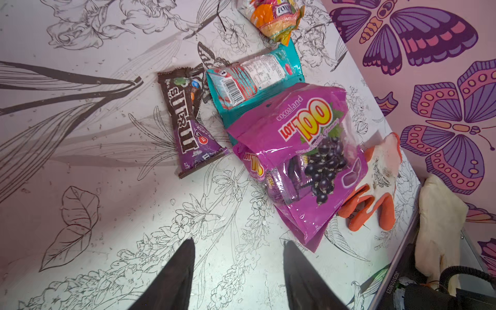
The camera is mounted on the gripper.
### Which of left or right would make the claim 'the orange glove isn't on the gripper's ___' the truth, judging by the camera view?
left

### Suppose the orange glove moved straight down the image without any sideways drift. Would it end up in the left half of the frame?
no

